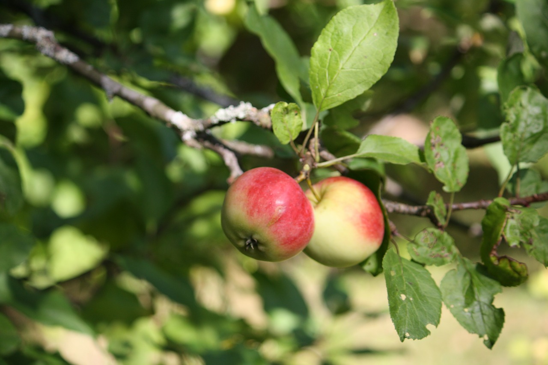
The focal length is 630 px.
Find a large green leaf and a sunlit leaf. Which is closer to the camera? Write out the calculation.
Large green leaf: pixel (278, 50), depth ≈ 49.6 cm
Sunlit leaf: pixel (473, 300), depth ≈ 41.6 cm
Compare the depths: 41.6 < 49.6
Answer: sunlit leaf
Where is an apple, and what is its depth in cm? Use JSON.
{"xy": [267, 215], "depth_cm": 39.3}
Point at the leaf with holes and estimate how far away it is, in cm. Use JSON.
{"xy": [411, 297], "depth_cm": 38.9}
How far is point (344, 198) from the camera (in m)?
0.423
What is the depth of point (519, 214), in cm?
41.4
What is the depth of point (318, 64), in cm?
41.1
